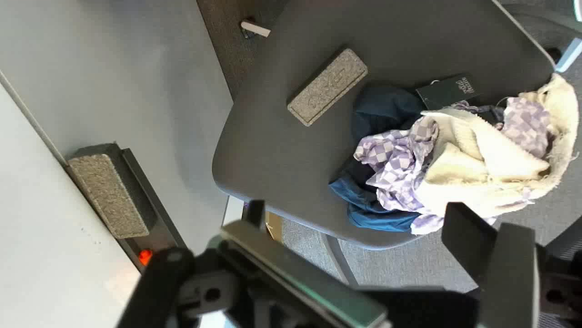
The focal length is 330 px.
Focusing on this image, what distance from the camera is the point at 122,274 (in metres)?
0.465

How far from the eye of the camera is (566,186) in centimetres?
156.7

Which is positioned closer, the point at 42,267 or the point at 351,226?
the point at 42,267

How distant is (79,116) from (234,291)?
44.8cm

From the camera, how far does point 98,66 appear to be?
51.4cm

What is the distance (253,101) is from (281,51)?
0.092 meters

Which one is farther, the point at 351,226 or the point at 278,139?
the point at 351,226

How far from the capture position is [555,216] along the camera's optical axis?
5.460ft

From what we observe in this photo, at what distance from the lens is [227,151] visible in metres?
0.585

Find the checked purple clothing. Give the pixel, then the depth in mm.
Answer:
(400,160), 500 mm

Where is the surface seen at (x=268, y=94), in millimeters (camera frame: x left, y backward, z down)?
(36, -517, -111)

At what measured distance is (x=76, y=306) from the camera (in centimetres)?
38.3

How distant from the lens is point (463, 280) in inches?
76.87

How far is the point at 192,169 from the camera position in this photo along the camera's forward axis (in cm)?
77.7

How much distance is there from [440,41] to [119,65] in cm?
51.4

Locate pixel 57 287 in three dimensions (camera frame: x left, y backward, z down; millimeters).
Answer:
(255, -364, 132)

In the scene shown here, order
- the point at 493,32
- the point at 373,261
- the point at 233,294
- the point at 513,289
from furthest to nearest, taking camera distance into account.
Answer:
the point at 373,261 → the point at 493,32 → the point at 233,294 → the point at 513,289

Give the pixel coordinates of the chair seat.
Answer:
[273,150]

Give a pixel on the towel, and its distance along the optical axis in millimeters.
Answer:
[477, 155], 434 millimeters

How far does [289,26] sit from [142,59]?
13.53 inches
